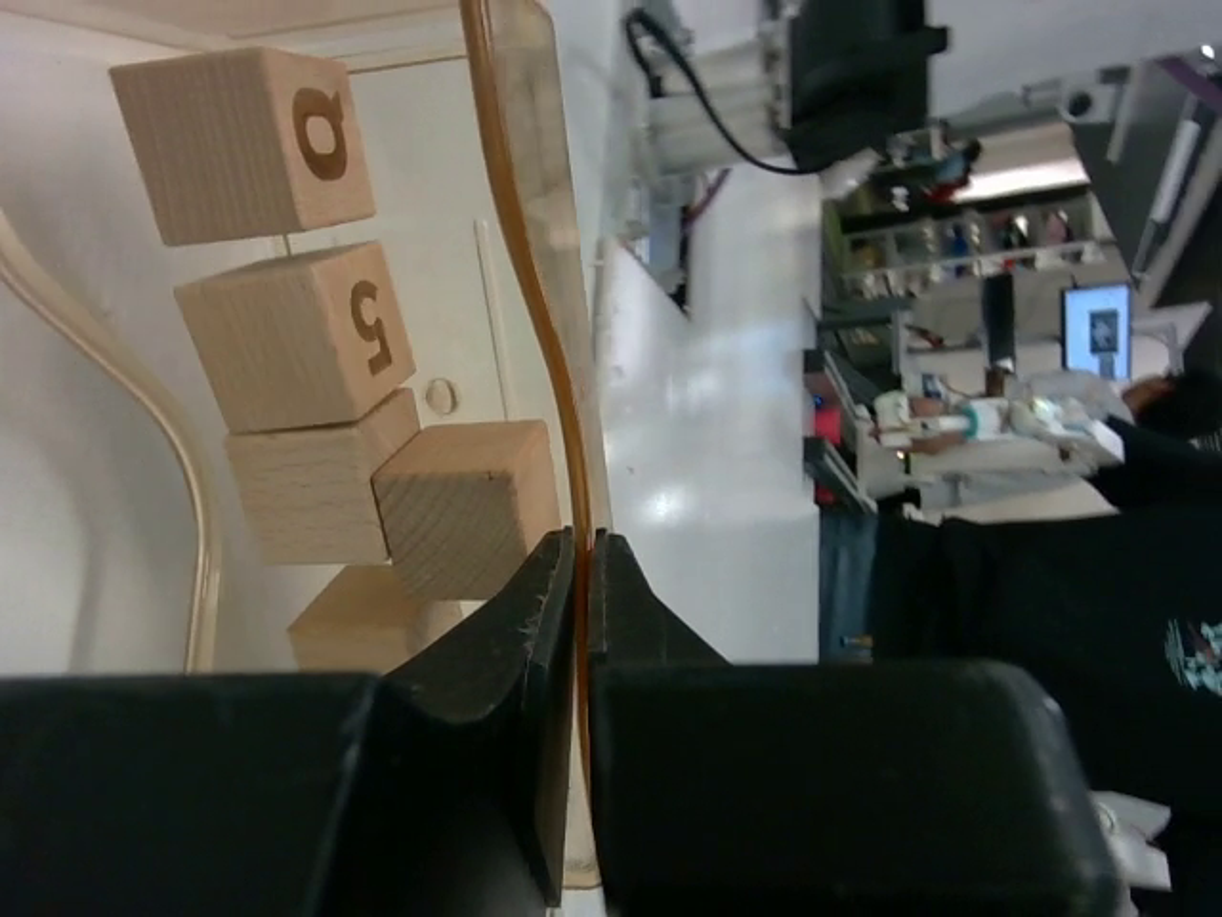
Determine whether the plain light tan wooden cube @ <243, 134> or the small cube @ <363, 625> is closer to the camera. the plain light tan wooden cube
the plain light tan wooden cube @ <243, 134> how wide ~37 millimeters
